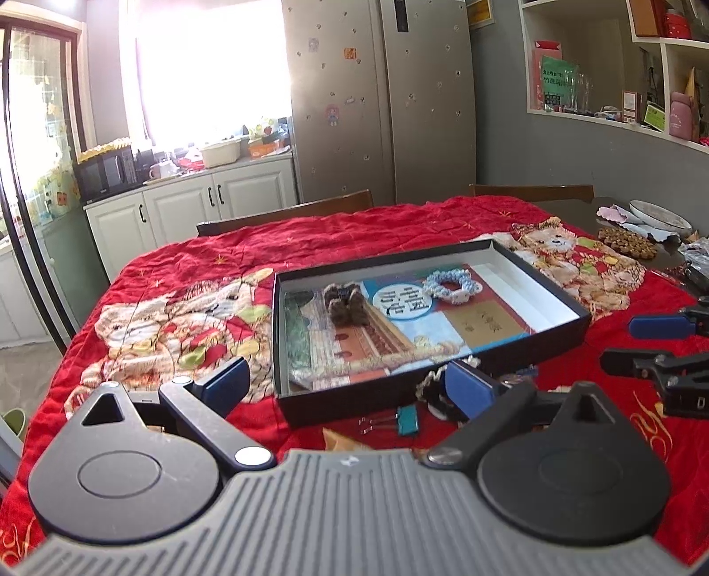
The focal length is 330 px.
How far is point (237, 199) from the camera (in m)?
1.73
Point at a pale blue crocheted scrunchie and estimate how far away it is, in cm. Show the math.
Location: (459, 277)
Edge pixels: (427, 276), (478, 293)
Size in the image = sqrt((478 - 427)^2 + (293 - 276)^2) = 54 px
Physical size ≈ 6.8 cm
Depth = focal length * physical size / size in the image = 330 * 6.8 / 54 = 41.6 cm
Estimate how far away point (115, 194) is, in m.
1.55
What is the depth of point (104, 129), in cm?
160.8
